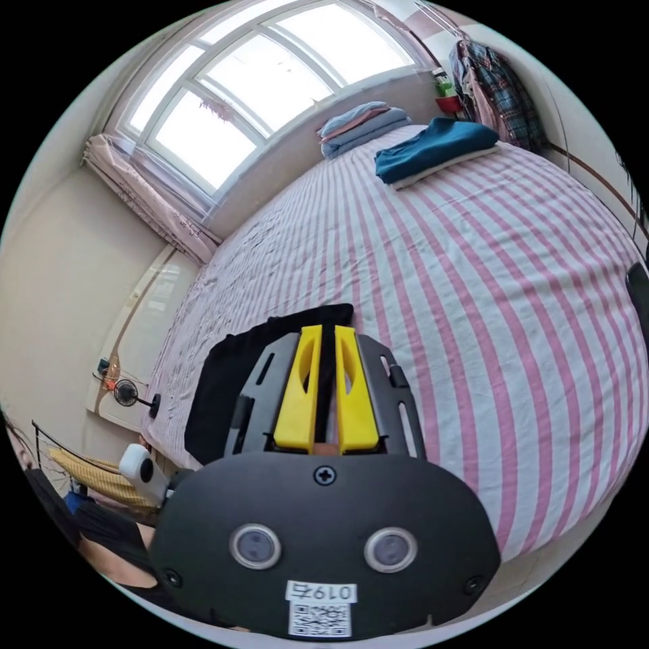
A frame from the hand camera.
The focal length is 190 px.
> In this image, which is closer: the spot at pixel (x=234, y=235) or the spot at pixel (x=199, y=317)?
The spot at pixel (x=199, y=317)
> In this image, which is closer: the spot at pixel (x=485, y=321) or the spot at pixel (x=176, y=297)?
The spot at pixel (x=485, y=321)
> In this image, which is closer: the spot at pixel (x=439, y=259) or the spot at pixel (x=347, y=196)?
The spot at pixel (x=439, y=259)
